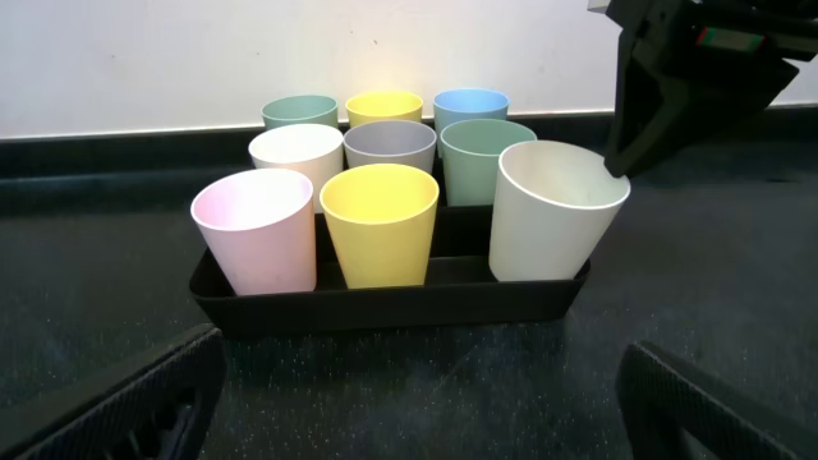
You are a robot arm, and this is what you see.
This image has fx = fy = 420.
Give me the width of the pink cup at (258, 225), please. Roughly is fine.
7 centimeters
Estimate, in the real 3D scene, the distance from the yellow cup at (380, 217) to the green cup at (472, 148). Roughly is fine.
13 centimeters
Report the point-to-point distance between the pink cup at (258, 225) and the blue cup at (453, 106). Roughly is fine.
26 centimeters
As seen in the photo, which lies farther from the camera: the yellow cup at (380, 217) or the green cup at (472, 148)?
The green cup
